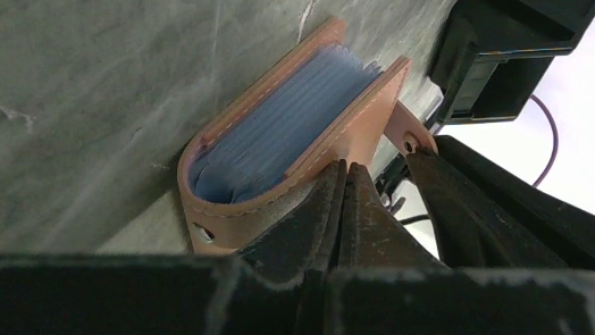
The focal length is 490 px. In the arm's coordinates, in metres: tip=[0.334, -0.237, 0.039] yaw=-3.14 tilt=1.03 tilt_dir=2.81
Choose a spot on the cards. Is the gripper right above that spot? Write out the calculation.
Cards: at (275, 128)
Where the gripper would land: (270, 121)
Gap right in the picture ~ -0.007 m
Gap up in the picture ~ 0.026 m
Picture right, in the arm's axes = (cos(yaw), sin(yaw)) = (cos(-3.14), sin(-3.14)) = (-1.000, -0.002)
Picture up, in the arm's axes = (-sin(yaw), cos(yaw)) = (0.002, -1.000)
Move = gap right * picture right + gap up * picture up = -0.007 * (-1.000, -0.002) + 0.026 * (0.002, -1.000) = (0.007, -0.026) m
New position = tip + move = (0.334, -0.237) + (0.007, -0.026) = (0.341, -0.263) m
Distance to move = sqrt(0.007**2 + (-0.026)**2) = 0.027 m
Lined up (within 0.02 m)? 0.027 >= 0.02, so no
